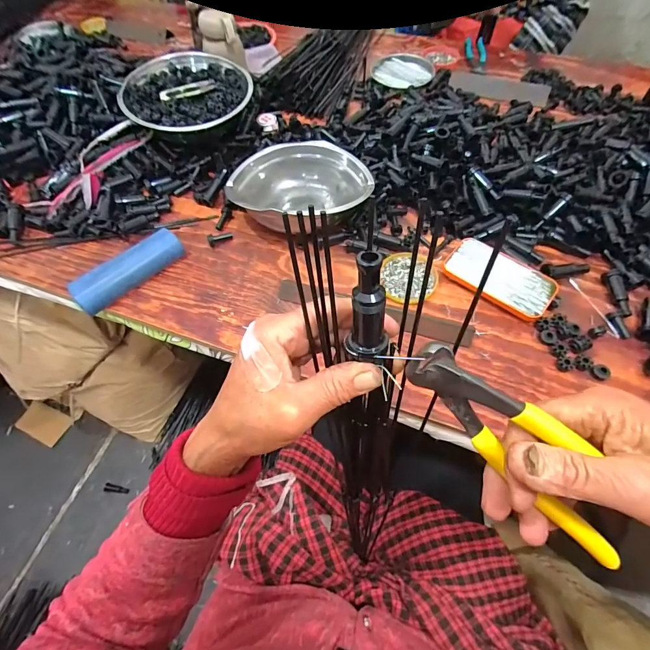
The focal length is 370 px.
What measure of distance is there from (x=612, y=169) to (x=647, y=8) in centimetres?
132.8

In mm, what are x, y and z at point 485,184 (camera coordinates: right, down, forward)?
(249, -217, 575)

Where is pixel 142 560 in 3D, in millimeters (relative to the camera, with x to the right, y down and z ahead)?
(-124, 159, 251)

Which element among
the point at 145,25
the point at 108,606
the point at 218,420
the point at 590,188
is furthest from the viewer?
the point at 145,25

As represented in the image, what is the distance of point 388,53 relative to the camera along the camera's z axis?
0.872m

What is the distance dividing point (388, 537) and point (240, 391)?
0.424m

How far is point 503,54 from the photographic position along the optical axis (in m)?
0.861

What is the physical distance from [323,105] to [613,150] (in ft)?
1.747

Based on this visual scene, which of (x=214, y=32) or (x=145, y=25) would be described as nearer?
(x=214, y=32)

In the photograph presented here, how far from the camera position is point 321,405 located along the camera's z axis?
0.712ft

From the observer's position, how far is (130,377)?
95.1cm

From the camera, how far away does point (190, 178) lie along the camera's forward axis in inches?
25.57

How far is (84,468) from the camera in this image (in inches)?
45.62

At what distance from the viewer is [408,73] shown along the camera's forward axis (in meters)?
0.813

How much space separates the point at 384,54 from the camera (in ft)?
2.843

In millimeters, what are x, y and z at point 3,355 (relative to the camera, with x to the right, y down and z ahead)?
(-783, 74, 904)

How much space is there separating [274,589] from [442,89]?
92.6 centimetres

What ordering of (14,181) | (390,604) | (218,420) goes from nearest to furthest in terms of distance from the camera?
(218,420) < (390,604) < (14,181)

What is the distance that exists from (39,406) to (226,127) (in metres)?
1.161

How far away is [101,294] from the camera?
52.6 centimetres

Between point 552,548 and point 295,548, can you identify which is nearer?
point 295,548

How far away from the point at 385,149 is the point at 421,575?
2.091ft

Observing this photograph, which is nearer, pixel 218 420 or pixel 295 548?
pixel 218 420
